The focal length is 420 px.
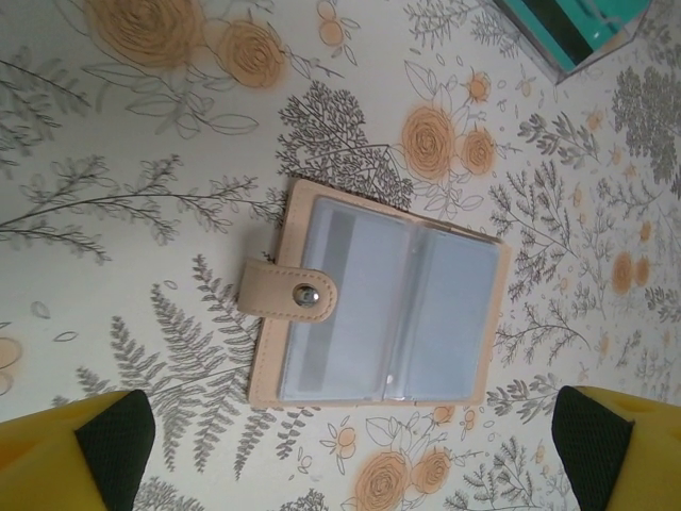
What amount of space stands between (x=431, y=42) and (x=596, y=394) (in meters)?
0.205

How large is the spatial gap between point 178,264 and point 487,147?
0.642ft

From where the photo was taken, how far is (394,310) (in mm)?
215

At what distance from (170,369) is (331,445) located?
0.094 meters

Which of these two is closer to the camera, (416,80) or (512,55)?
(416,80)

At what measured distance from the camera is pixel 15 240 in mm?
136

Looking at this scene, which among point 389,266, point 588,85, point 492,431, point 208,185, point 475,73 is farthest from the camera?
point 588,85

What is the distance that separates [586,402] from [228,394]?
0.470 feet

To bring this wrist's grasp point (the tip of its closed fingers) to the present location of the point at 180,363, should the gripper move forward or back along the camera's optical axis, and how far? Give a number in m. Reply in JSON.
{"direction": "forward", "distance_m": 0.074}

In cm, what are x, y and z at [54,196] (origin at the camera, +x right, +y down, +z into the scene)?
(-9.9, -2.0, 14.0)

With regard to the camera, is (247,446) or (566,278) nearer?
(247,446)

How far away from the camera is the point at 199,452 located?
175 millimetres

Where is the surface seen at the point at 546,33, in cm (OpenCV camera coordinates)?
(12.7, -14.0, 25.8)

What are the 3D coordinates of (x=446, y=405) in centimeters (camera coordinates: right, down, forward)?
(6.2, 9.1, 25.2)

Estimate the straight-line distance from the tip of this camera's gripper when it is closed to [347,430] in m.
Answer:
0.136

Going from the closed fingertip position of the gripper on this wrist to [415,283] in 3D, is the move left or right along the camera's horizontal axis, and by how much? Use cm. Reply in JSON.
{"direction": "right", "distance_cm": 3.6}

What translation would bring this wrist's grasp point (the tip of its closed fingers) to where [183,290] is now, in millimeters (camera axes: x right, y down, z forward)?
(-66, -21, 73)

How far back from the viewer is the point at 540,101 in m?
0.284

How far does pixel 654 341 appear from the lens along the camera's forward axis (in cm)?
42.4

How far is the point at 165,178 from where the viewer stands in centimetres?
15.9

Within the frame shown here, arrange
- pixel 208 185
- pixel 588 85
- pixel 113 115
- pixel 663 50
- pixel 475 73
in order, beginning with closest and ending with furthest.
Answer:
pixel 113 115 < pixel 208 185 < pixel 475 73 < pixel 588 85 < pixel 663 50

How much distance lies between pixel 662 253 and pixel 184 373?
463 millimetres

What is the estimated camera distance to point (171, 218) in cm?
16.2

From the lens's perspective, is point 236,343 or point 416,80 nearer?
point 236,343

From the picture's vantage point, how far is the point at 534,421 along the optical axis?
0.313 metres

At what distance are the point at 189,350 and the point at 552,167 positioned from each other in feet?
0.890

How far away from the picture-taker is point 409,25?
217 mm
